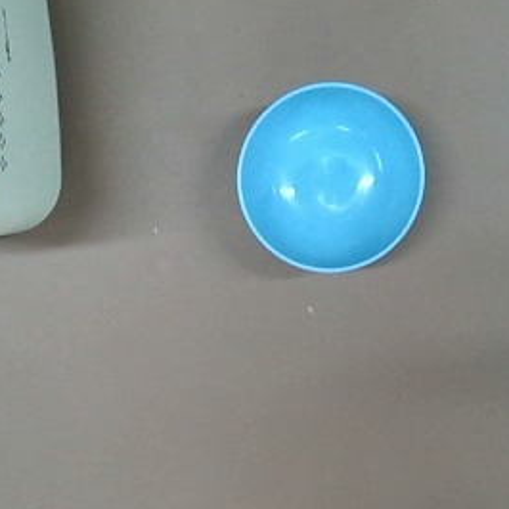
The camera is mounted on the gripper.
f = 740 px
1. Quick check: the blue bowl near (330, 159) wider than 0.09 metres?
yes
